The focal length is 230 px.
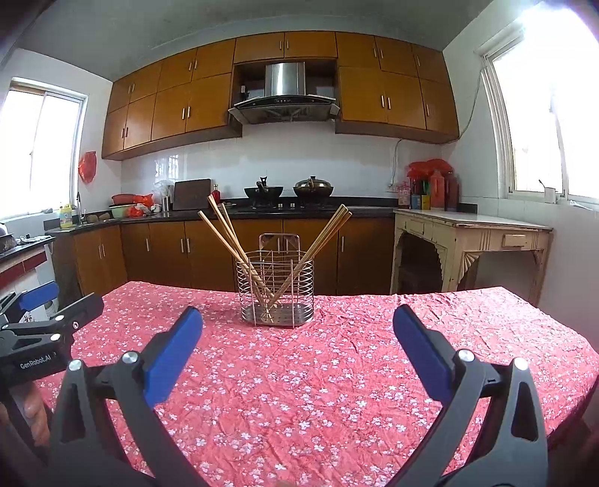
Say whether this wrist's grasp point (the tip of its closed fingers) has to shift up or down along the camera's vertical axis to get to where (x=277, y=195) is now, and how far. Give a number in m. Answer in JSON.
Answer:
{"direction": "up", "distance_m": 0.420}

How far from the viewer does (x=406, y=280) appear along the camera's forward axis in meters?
1.256

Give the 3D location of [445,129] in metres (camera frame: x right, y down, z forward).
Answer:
(1.277, -1.004, 1.518)

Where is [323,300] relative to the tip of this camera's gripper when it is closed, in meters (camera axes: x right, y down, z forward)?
(0.059, 0.097, 0.408)

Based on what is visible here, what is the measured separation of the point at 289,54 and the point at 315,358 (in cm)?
211.3

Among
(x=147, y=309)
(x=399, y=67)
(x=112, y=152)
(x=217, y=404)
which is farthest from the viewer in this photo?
(x=112, y=152)

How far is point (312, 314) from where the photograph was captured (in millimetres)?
451

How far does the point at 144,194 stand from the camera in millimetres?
2132

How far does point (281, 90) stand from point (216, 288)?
168.0 cm

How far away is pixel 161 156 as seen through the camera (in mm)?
2052

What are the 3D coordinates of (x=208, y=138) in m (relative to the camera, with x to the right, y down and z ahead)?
(-0.852, -1.004, 1.891)

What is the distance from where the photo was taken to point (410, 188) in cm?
189.1

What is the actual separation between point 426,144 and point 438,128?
384 mm

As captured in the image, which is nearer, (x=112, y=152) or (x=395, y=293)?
(x=395, y=293)

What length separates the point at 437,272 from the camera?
1180mm

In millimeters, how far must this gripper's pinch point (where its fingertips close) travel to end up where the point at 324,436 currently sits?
181

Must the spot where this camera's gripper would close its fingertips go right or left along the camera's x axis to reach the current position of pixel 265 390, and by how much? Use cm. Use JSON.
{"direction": "left", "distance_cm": 4.5}

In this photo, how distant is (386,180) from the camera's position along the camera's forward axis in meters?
1.998

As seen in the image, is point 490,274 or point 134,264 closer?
point 490,274

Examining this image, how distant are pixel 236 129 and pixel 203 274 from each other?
1276mm

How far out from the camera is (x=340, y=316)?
45.7cm

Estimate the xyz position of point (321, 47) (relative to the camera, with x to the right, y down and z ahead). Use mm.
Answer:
(192, -1689, 1428)

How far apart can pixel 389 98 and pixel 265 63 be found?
1100 millimetres

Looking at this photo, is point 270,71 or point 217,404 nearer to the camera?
point 217,404

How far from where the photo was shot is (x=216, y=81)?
5.014 feet

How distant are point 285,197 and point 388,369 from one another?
1866mm

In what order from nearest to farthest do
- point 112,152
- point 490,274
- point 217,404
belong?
point 217,404, point 490,274, point 112,152
